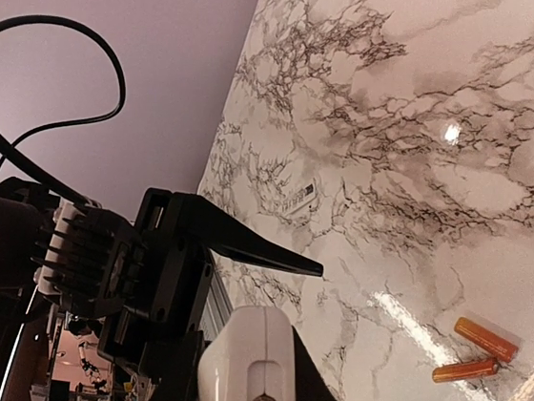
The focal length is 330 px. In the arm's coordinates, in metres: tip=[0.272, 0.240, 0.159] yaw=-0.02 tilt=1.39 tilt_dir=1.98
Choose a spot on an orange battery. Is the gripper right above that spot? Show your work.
Orange battery: at (477, 330)
Spot straight below the gripper: (468, 326)
Error right in the image ~ 0.005 m
Error up in the image ~ -0.004 m
Image right, in the arm's axes = (cos(yaw), sin(yaw)) = (cos(-0.02), sin(-0.02)) = (1.000, -0.020)
Image up, in the arm's axes = (-sin(yaw), cos(yaw)) = (0.020, 1.000)
Move = error right * image right + error up * image up = 0.005 * (1.000, -0.020) + (-0.004) * (0.020, 1.000) = (0.005, -0.004) m
Target = tip + move = (0.272, 0.240) + (0.005, -0.004) = (0.277, 0.236) m
Length of the move = sqrt(0.005**2 + (-0.004)**2) = 0.006 m
Lined up (within 0.02 m)? 0.006 < 0.02, so yes
